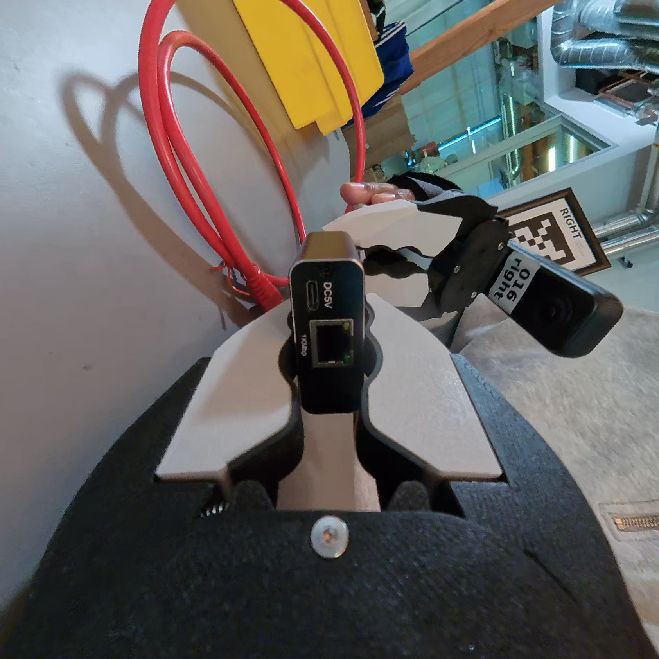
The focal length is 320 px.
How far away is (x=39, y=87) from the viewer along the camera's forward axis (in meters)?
0.10

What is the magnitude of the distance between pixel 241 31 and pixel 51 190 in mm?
294

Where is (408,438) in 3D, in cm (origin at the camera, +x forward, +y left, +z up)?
(7.0, -1.8, -2.4)

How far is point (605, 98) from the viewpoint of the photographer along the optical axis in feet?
9.75

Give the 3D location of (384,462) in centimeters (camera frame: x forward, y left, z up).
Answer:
(7.1, -1.2, -3.0)

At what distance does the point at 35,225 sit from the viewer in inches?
3.54

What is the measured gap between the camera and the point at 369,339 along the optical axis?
0.10m

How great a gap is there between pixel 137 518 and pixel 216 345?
0.289 feet

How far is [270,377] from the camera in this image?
8.7 cm

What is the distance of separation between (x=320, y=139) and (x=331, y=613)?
49.5cm

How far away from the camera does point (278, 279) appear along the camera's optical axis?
190 mm

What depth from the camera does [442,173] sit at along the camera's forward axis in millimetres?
3902

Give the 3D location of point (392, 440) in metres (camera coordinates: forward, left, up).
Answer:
(0.069, -0.014, -0.024)

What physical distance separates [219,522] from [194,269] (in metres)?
0.12

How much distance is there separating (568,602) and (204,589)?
5.1cm

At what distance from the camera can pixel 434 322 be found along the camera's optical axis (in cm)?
38.5

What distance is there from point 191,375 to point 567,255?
1.03 m

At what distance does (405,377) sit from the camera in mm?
85
